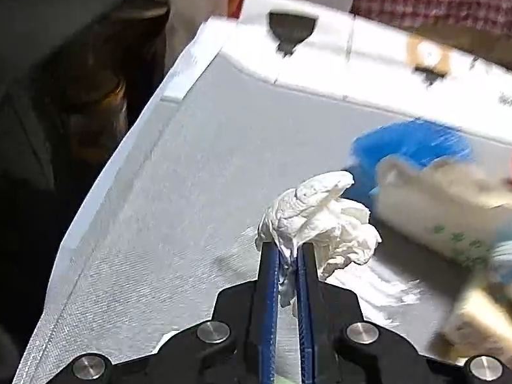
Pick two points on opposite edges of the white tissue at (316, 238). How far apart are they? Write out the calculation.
Actual span ≈ 3.1 cm
Endpoints: (293, 189), (333, 271)
Span in pixels = √((333 − 293)² + (271 − 189)²) = 91 px
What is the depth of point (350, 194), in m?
0.28
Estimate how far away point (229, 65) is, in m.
0.35
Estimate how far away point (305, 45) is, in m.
0.42
